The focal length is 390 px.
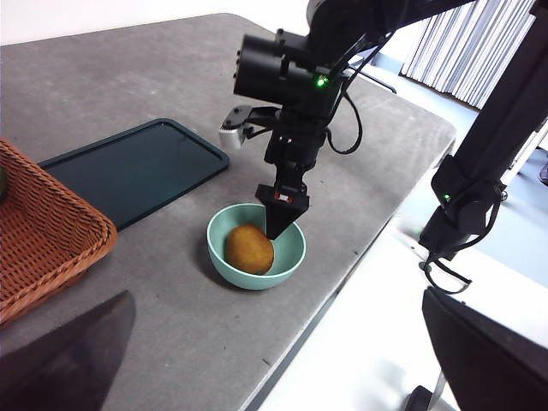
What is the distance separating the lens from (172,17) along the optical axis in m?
1.073

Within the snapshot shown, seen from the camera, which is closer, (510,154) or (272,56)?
(272,56)

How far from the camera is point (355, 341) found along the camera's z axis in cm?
45.5

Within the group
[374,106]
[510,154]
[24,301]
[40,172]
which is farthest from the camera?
[374,106]

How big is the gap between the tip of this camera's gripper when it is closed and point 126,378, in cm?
31.3

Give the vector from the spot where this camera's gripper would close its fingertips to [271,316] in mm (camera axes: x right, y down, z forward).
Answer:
(-11, 100, 332)

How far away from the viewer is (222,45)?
101.6 centimetres

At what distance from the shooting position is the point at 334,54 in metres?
0.364

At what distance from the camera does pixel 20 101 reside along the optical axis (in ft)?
2.105

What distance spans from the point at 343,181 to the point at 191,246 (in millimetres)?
313

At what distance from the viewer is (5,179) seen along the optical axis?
0.458 m

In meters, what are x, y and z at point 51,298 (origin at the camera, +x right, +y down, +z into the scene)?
(-0.237, 0.096, 0.405)

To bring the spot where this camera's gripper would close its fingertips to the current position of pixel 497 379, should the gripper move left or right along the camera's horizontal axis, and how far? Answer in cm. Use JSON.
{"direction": "right", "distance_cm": 4.7}

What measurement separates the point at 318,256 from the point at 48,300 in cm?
32.6

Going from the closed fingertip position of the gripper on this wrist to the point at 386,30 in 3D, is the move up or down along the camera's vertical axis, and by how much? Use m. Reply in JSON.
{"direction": "up", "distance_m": 0.189}

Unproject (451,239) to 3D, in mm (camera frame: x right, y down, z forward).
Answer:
(249, 48, 567)

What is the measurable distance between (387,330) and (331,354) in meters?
0.084

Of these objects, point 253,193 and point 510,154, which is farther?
point 253,193

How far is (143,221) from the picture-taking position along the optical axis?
20.28 inches

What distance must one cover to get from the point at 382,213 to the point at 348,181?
0.293 feet

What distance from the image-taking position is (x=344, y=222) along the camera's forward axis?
2.010 feet

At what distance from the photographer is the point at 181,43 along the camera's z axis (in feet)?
3.166

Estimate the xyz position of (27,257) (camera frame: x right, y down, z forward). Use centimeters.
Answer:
(-27.4, 5.6, 42.4)

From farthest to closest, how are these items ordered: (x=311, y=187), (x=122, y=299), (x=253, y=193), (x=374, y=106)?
(x=374, y=106)
(x=311, y=187)
(x=253, y=193)
(x=122, y=299)

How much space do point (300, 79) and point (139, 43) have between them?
684 mm

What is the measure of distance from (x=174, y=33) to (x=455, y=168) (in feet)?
2.608

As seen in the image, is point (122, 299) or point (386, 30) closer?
point (122, 299)
